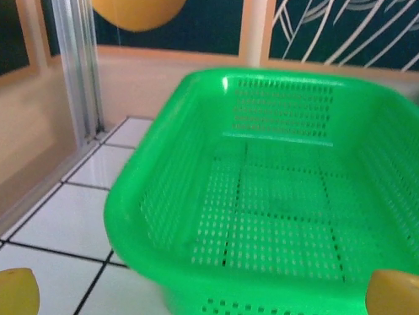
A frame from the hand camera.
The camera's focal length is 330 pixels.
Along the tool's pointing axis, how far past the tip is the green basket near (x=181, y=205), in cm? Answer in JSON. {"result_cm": 20}
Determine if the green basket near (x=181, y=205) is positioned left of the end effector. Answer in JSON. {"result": true}
